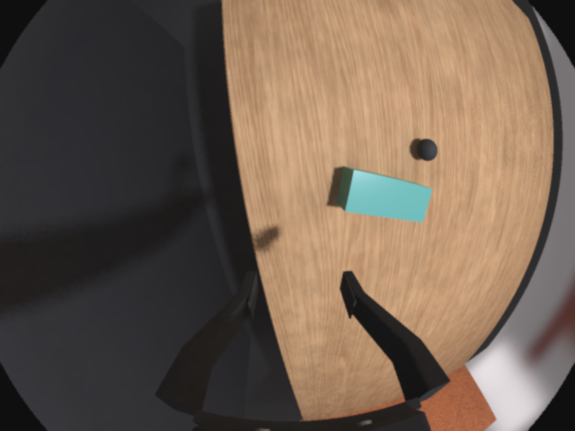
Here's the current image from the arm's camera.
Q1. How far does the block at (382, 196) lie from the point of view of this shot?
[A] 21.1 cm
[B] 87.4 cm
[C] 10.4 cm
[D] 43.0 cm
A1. A

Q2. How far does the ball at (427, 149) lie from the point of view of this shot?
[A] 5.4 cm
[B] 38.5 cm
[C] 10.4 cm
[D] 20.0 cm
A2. D

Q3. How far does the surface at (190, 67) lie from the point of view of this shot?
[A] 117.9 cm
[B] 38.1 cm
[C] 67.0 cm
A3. C

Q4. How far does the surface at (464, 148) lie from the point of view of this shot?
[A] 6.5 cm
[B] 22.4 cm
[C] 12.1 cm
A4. B

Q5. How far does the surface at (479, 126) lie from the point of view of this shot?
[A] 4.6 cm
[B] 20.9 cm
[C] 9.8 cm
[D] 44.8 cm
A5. B

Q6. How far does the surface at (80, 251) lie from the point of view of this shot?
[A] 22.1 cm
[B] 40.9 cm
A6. A

